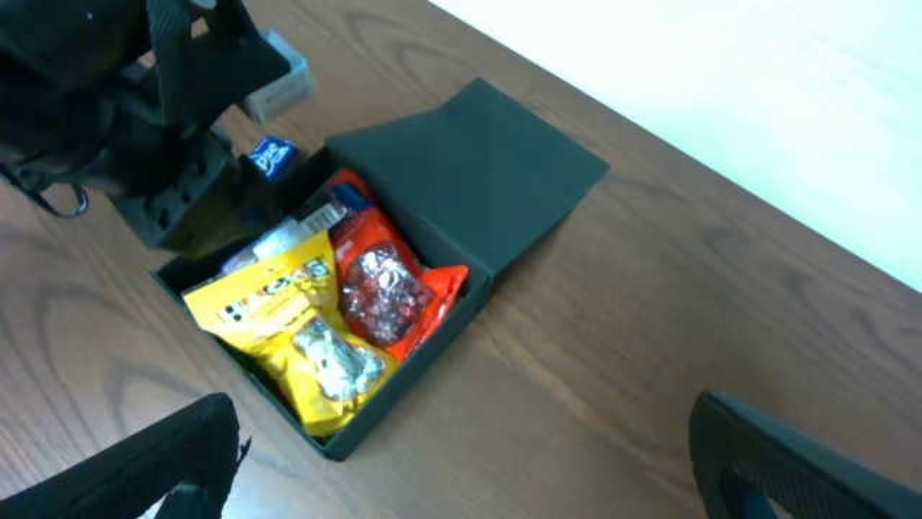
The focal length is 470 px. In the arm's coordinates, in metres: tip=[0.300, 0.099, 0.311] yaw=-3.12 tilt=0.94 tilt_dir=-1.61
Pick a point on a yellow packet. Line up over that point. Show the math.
Yellow packet: at (267, 307)
Where the gripper would land: (426, 494)
Offset right in the image ~ -0.122 m
Offset up in the image ~ 0.118 m
Image right, in the arm's axes = (cos(yaw), sin(yaw)) = (cos(-3.12), sin(-3.12)) = (-1.000, -0.022)
Image up, in the arm's axes = (-sin(yaw), cos(yaw)) = (0.022, -1.000)
Move = offset right * image right + offset up * image up = -0.122 * (-1.000, -0.022) + 0.118 * (0.022, -1.000) = (0.125, -0.115) m
Goal = tip + move = (0.300, 0.099) + (0.125, -0.115) = (0.425, -0.016) m
Distance to move = sqrt(0.125**2 + (-0.115)**2) = 0.170 m
Lined up before moving (within 0.02 m)? 0.170 >= 0.02, so no
